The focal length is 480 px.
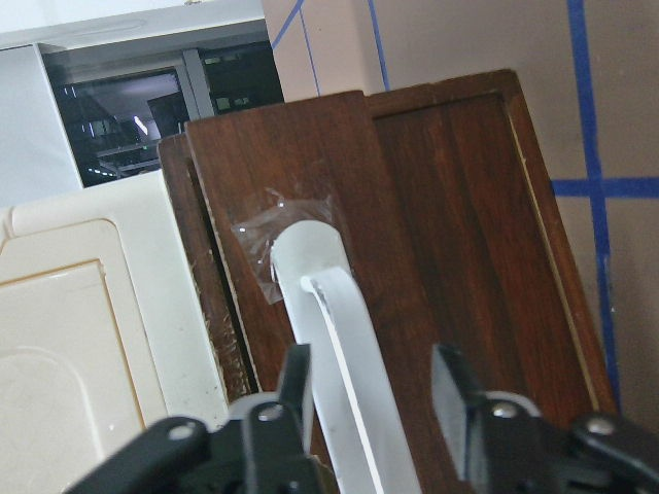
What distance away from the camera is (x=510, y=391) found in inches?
10.36

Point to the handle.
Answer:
(331, 339)

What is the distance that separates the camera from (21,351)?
0.719ft

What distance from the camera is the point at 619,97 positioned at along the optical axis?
0.22 metres

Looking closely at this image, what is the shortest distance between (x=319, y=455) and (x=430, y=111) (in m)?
0.19

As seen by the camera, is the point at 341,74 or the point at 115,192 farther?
the point at 341,74

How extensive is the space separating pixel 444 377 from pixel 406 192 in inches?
5.62

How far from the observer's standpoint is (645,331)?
244mm

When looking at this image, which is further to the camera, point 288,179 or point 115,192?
point 115,192

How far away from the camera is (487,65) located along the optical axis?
0.30m

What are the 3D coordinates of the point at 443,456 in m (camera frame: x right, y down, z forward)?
(0.049, 0.099, 0.225)

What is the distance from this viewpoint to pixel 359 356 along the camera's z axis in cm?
16.1

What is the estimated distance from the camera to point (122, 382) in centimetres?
22.7

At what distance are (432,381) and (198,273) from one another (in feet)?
0.43

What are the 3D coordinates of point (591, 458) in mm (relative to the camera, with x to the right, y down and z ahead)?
(51, 43, 97)

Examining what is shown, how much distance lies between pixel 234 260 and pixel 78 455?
0.402 feet

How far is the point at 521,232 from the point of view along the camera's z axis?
0.897 feet

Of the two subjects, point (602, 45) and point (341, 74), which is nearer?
point (602, 45)
